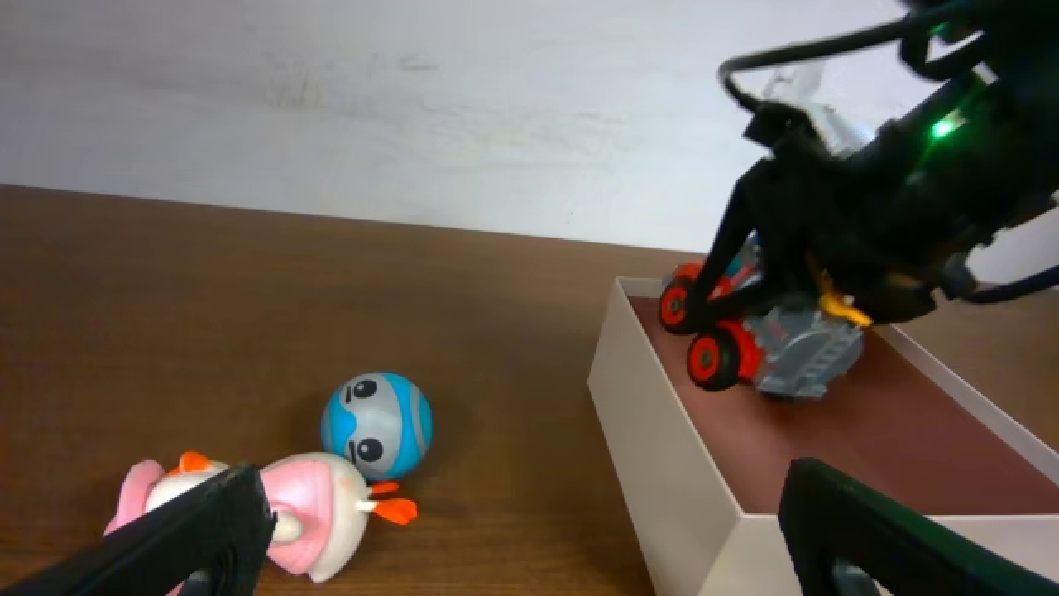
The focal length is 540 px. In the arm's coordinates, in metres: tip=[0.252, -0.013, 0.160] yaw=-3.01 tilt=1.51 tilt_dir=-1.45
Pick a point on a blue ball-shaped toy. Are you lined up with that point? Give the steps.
Blue ball-shaped toy: pixel (376, 427)
Spot straight below the gripper: below the image
Gap right in the image: about -0.060 m
Gap up in the image: about 0.137 m
Image right, in the arm's axes = (cos(yaw), sin(yaw)) = (cos(-3.01), sin(-3.01)) = (-0.991, -0.131)
Image up, in the arm's axes = (-sin(yaw), cos(yaw)) = (0.131, -0.991)
Move = gap right * image right + gap up * image up = -0.060 * (-0.991, -0.131) + 0.137 * (0.131, -0.991) = (0.077, -0.128) m
New position = tip + move = (0.252, -0.013) + (0.077, -0.128) = (0.329, -0.141) m
Distance to move = sqrt(0.077^2 + (-0.128)^2) = 0.149 m
Lined up (within 0.02 m)? 0.149 >= 0.02, so no
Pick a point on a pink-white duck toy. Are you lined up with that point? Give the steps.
Pink-white duck toy: pixel (318, 490)
Spot straight below the gripper: below the image
Gap right in the image: about -0.074 m
Gap up in the image: about 0.096 m
Image right, in the arm's axes = (cos(yaw), sin(yaw)) = (cos(-3.01), sin(-3.01)) = (-0.991, -0.131)
Image up, in the arm's axes = (-sin(yaw), cos(yaw)) = (0.131, -0.991)
Move = gap right * image right + gap up * image up = -0.074 * (-0.991, -0.131) + 0.096 * (0.131, -0.991) = (0.086, -0.085) m
New position = tip + move = (0.252, -0.013) + (0.086, -0.085) = (0.338, -0.098) m
Distance to move = sqrt(0.086^2 + (-0.085)^2) = 0.121 m
Lined up (within 0.02 m)? 0.121 >= 0.02, so no
